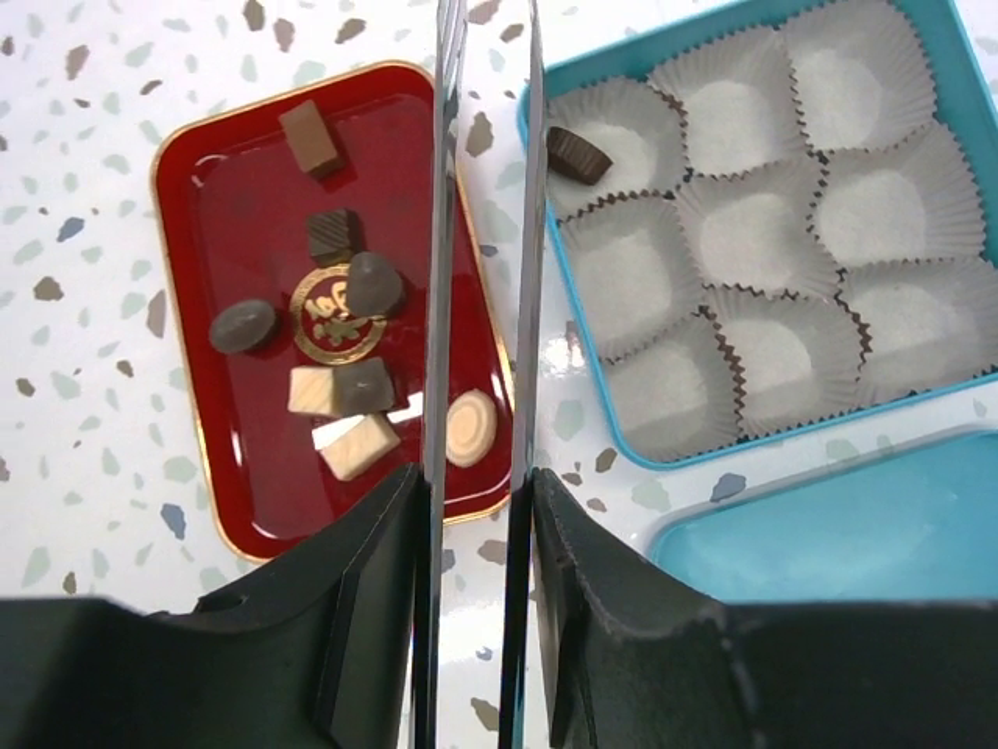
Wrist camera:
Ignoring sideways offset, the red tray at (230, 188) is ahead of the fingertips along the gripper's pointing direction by 23 cm.
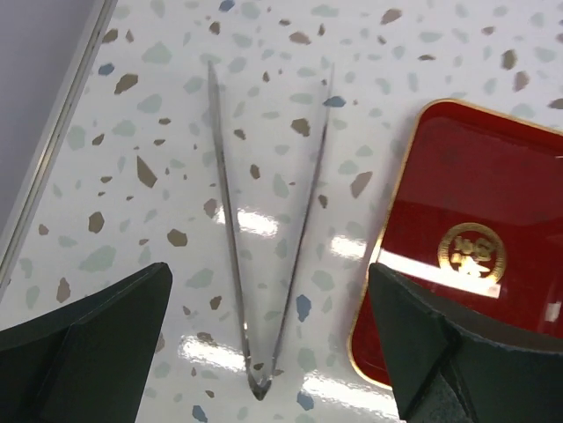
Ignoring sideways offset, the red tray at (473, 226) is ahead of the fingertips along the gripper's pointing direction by 10 cm.
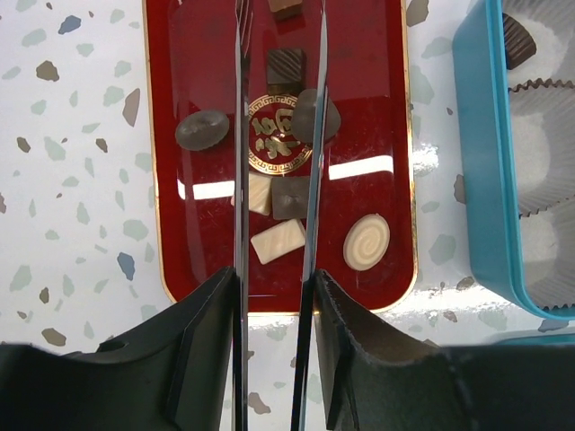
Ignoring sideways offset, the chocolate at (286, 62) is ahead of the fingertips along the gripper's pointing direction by 14 cm.
